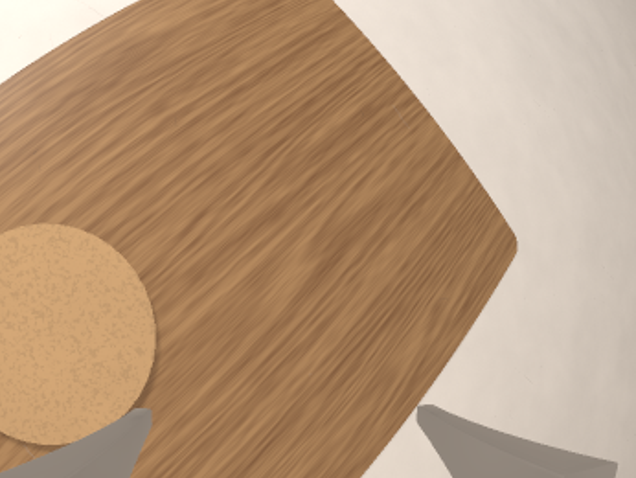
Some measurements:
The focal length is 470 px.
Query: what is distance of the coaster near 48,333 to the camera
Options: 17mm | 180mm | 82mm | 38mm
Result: 180mm
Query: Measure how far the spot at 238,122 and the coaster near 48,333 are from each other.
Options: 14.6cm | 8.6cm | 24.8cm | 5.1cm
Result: 14.6cm
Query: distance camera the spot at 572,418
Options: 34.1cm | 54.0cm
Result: 34.1cm
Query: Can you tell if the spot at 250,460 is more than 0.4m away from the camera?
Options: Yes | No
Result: No
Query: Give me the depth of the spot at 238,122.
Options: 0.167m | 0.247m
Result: 0.247m
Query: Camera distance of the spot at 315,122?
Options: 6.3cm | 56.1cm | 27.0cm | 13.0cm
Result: 27.0cm
